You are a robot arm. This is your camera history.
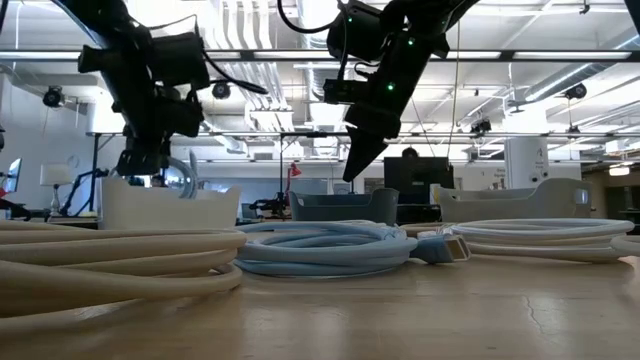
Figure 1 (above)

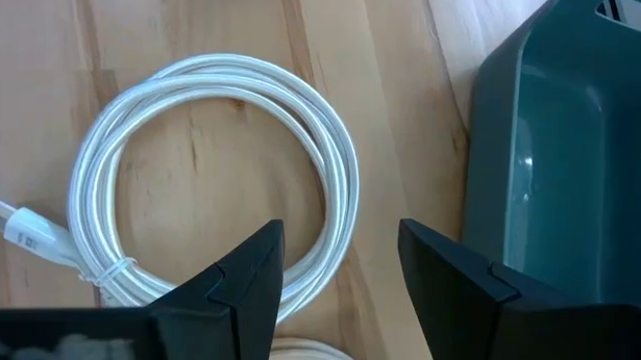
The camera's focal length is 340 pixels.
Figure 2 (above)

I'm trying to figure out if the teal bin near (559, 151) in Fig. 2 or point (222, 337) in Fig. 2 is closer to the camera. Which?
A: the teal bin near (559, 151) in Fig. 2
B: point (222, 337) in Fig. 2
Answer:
B
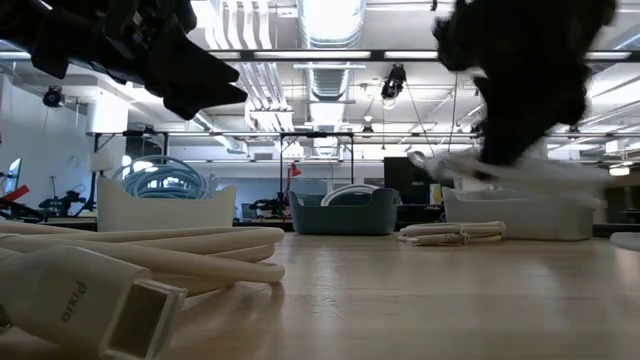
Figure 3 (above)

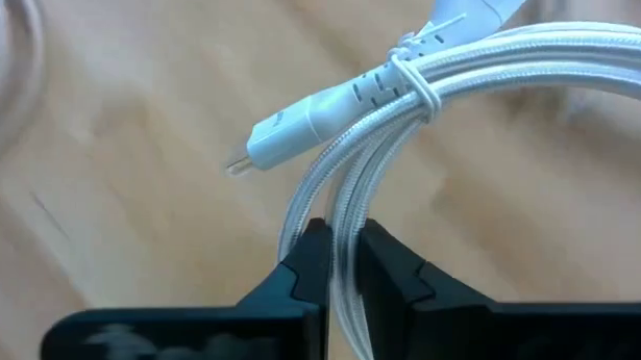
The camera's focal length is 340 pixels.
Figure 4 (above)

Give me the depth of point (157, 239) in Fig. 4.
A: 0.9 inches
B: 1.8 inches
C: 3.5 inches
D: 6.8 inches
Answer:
D
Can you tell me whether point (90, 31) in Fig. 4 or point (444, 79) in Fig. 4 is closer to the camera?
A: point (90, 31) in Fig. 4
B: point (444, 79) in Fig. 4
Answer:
B
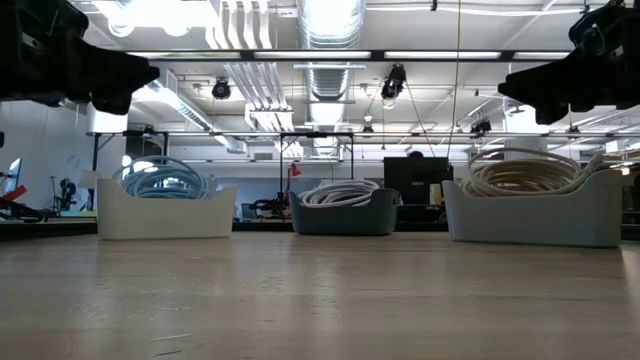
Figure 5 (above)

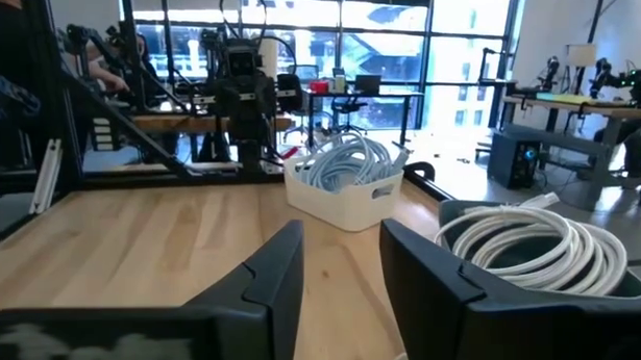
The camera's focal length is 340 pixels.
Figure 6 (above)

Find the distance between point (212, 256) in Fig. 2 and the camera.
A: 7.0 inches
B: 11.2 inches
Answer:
A
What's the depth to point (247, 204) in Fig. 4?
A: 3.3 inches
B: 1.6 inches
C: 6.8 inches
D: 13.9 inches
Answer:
C
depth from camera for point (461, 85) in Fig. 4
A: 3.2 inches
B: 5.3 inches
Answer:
A
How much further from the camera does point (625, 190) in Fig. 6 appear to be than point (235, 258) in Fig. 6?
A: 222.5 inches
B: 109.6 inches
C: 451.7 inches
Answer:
B
